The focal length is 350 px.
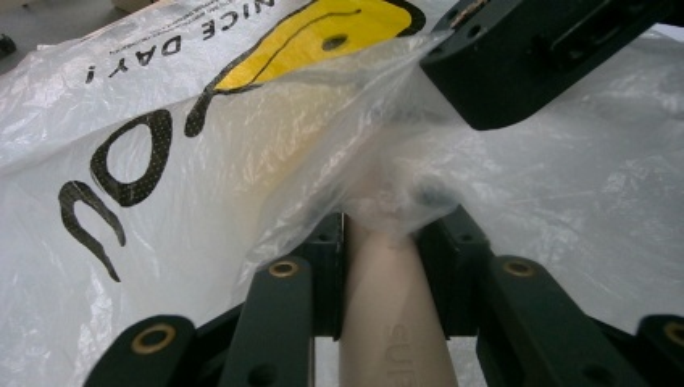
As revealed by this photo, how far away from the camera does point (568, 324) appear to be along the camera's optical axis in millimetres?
53

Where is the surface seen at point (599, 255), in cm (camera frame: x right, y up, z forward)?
(11.0, -2.7, 14.9)

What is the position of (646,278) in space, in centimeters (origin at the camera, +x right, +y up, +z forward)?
(12.9, -3.6, 14.7)

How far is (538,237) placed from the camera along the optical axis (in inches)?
6.33

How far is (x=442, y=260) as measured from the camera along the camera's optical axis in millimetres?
75

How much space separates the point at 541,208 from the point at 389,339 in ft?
0.443

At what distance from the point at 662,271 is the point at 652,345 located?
133 mm

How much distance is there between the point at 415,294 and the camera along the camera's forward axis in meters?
0.069

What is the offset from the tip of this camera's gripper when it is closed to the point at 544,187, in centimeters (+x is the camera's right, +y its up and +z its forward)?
(8.7, 1.0, 5.4)

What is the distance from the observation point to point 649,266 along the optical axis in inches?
5.91

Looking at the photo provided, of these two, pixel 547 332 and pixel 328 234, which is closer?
pixel 547 332

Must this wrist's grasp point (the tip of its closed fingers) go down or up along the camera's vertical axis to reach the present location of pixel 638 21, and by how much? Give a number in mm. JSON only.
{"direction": "up", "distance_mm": 38}

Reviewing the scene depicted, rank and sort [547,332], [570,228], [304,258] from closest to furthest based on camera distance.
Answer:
[547,332], [304,258], [570,228]

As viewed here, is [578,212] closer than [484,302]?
No

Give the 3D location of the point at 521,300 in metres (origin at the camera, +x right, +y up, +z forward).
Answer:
(0.030, -0.018, 0.058)

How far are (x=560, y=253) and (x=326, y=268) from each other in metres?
0.132

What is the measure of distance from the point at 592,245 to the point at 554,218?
19mm

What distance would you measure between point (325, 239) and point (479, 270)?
3.3cm

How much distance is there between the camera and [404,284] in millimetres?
71

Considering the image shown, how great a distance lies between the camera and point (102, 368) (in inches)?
2.01

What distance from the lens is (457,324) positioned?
74 mm

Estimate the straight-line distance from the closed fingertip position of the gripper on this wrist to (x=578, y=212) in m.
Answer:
0.110

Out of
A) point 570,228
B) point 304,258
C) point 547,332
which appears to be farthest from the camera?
point 570,228

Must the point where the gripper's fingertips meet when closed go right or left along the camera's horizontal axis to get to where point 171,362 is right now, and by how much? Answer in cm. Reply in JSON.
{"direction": "left", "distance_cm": 3.4}

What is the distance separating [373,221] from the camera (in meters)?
0.088

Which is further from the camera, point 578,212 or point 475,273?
point 578,212
